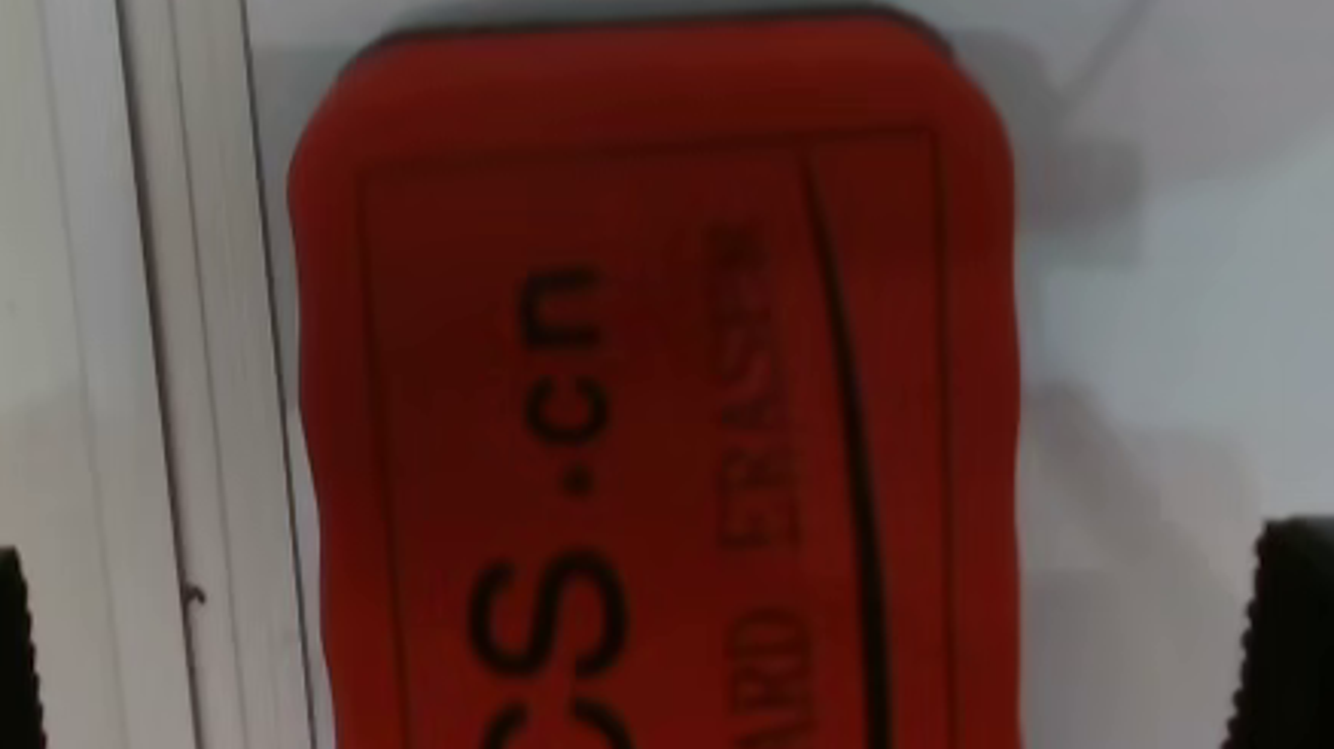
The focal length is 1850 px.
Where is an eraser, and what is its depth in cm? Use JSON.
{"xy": [653, 403], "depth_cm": 14.6}
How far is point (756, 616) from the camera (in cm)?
15.0
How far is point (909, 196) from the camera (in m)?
0.144
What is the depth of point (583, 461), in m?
0.147
